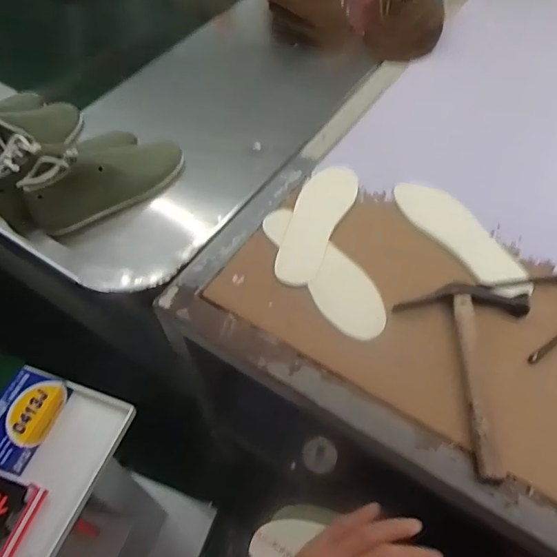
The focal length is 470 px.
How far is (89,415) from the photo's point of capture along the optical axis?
0.604 m

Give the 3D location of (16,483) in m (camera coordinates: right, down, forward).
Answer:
(-0.302, 0.236, 0.545)

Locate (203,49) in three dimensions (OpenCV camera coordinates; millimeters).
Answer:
(-155, -470, 972)

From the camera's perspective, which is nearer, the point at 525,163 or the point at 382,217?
the point at 382,217

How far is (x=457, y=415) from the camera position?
494 mm

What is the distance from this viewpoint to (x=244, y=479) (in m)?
1.017

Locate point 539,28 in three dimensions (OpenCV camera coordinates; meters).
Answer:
(0.583, -0.559, 1.057)

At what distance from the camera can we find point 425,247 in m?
0.629

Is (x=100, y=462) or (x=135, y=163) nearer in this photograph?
(x=100, y=462)

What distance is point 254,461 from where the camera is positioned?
1016mm

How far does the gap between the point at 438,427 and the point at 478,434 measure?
0.038 m

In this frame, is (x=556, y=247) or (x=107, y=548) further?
(x=556, y=247)

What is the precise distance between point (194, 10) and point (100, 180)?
0.943 meters

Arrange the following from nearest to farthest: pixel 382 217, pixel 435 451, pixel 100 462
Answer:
pixel 435 451
pixel 100 462
pixel 382 217

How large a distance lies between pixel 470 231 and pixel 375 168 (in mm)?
350

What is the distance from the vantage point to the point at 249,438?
3.341 ft

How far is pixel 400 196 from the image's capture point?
0.696 meters

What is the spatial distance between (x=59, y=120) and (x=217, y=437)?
2.326ft

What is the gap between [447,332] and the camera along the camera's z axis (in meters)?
0.556

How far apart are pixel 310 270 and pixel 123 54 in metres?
1.147

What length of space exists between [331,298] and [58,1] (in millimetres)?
1230

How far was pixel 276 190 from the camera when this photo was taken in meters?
0.717

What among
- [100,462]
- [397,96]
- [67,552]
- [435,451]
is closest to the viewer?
[435,451]
